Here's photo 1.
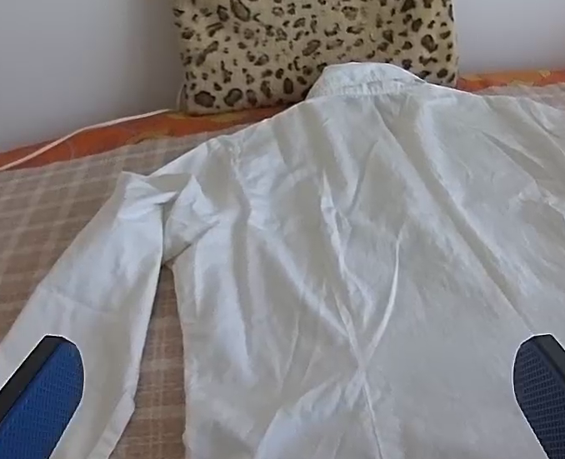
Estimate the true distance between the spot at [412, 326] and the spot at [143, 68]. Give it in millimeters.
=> 546
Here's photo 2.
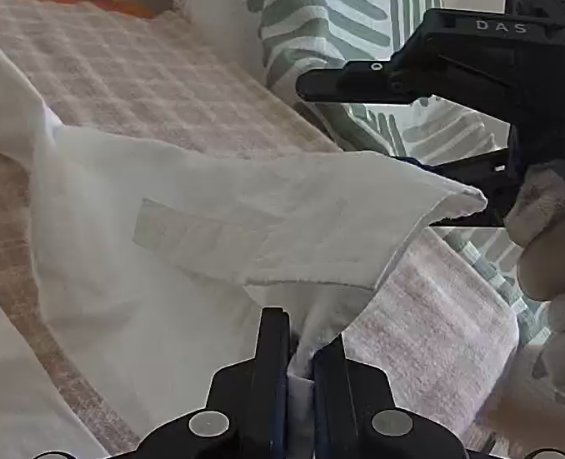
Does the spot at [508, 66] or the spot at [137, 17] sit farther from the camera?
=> spot at [137, 17]
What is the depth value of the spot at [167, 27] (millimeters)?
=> 619
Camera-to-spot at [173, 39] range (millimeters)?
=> 591
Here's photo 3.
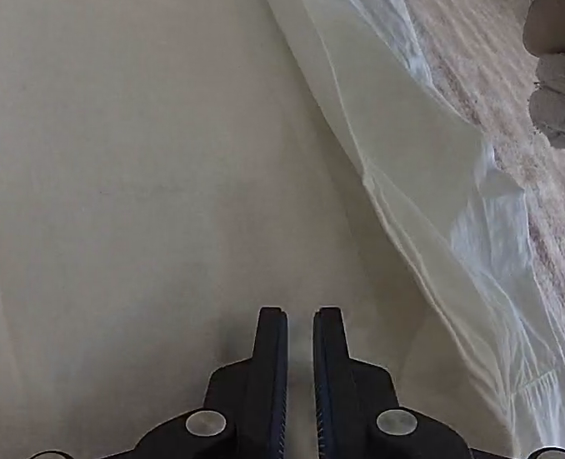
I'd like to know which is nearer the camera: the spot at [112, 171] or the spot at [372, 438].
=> spot at [372, 438]
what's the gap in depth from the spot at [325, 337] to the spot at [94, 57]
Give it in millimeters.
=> 42
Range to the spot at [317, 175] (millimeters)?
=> 186
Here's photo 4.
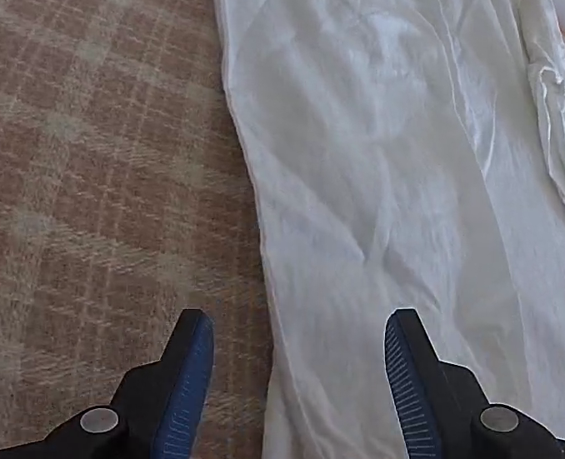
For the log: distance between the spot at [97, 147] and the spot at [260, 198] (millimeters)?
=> 66
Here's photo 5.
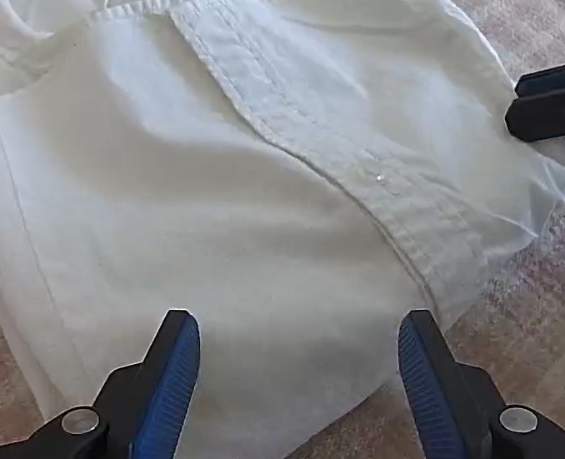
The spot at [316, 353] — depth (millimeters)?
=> 129
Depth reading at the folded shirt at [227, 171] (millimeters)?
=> 152
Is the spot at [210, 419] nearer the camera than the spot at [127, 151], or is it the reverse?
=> spot at [210, 419]
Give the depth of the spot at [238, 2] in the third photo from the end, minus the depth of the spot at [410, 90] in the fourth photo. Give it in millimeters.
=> -81
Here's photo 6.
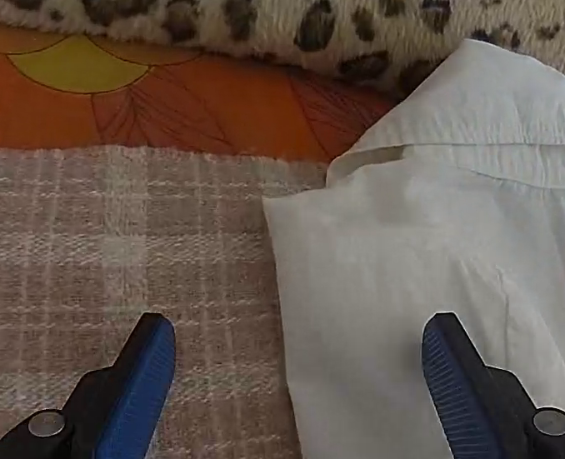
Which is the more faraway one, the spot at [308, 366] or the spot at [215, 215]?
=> spot at [215, 215]
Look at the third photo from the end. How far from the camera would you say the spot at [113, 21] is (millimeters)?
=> 208
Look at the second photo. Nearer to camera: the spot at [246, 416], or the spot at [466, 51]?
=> spot at [246, 416]
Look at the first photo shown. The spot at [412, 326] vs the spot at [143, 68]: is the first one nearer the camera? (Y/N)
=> Y
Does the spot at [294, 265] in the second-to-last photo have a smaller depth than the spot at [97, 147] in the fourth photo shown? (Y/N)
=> Y
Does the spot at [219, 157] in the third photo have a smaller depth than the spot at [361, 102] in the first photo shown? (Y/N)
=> Y
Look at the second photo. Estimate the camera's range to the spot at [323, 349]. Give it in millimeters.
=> 105
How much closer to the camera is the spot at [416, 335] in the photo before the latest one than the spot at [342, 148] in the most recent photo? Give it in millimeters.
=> 84
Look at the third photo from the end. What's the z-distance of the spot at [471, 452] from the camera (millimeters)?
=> 75
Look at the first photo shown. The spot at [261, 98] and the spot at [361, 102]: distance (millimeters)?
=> 136
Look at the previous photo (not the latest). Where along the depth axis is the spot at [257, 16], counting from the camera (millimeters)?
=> 197
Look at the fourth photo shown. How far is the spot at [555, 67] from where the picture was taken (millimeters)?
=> 436
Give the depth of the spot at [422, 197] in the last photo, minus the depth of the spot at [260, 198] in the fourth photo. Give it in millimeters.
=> -54
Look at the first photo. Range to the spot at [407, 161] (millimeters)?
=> 480
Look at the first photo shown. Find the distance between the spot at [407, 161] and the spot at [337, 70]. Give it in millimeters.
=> 174
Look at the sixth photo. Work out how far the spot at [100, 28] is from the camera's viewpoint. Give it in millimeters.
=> 162
